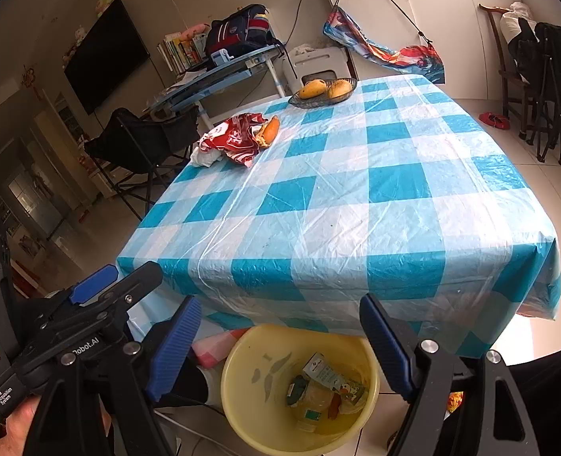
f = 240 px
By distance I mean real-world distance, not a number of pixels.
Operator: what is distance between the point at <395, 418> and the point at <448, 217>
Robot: Around 45 cm
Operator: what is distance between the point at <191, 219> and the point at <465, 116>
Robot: Around 38 cm
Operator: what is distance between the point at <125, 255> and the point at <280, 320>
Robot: Around 23 cm
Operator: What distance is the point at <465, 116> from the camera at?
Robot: Around 23 cm
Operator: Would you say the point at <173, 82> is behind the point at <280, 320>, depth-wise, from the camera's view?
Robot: Yep
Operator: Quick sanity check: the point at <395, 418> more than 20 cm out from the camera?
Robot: Yep
